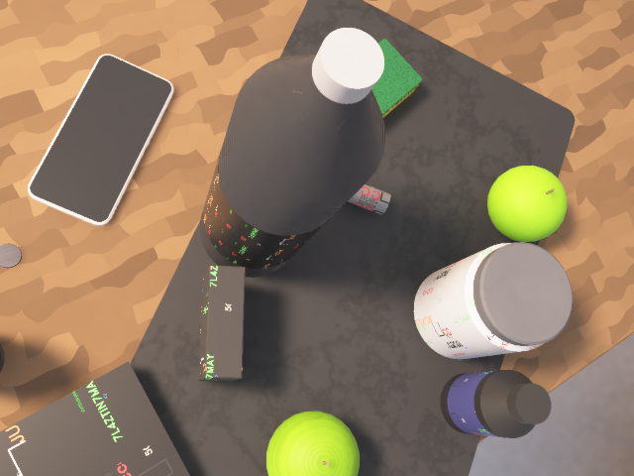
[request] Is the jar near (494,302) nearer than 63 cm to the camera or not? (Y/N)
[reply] Y
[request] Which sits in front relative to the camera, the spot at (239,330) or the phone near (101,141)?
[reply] the spot at (239,330)
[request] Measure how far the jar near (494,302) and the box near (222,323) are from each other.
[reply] approximately 20.3 cm
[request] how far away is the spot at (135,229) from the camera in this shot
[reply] approximately 56.6 cm
